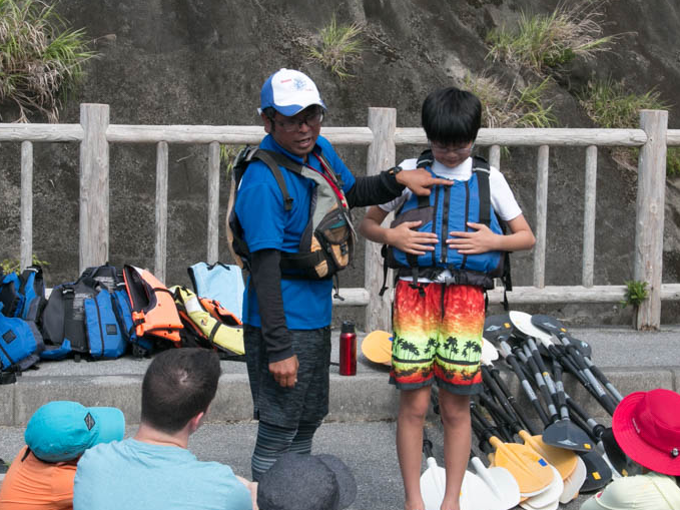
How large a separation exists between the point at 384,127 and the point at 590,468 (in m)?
5.01

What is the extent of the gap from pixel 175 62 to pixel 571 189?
4530 mm

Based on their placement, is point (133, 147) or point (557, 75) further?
point (557, 75)

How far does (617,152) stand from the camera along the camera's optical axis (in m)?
23.0

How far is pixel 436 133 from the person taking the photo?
7.79 metres

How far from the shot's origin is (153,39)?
21.2 meters

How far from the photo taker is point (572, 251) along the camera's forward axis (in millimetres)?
20597

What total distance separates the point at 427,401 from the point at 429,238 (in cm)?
76

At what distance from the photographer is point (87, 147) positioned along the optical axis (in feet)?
45.1

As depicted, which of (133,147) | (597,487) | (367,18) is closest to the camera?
(597,487)

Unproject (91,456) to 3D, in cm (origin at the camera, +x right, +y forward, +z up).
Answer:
(-70, 545, -56)

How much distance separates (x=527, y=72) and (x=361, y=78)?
2832 mm

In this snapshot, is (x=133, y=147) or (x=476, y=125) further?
(x=133, y=147)

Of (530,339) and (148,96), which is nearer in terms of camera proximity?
(530,339)

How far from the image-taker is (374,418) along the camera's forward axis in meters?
12.0

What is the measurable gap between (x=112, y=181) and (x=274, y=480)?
14.5 metres

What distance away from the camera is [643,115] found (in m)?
15.5

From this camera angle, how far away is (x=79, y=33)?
20851mm

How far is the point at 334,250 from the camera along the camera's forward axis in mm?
7485

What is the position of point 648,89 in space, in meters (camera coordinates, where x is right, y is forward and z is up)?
(3.98, 25.07, 2.13)

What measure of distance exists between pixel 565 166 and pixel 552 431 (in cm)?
1224

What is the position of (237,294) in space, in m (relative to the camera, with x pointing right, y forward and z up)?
(-0.71, 13.58, -0.27)

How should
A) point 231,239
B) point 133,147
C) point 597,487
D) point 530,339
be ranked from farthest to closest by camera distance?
point 133,147 → point 530,339 → point 597,487 → point 231,239
